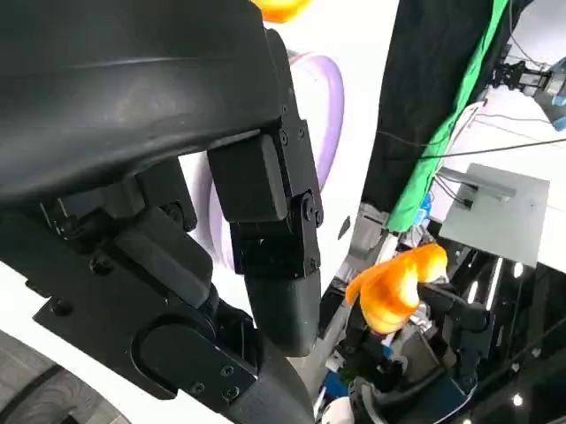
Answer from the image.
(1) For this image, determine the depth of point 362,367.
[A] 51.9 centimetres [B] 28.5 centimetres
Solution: B
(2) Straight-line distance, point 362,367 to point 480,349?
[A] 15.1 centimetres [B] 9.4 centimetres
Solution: B
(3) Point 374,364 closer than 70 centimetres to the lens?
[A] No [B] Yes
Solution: B
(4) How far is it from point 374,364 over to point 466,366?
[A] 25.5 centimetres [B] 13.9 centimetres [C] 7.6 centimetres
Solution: C
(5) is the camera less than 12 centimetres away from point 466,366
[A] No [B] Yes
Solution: A
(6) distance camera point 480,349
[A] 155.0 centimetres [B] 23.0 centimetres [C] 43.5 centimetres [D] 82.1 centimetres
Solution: B
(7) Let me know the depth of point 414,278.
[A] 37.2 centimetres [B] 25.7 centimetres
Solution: B
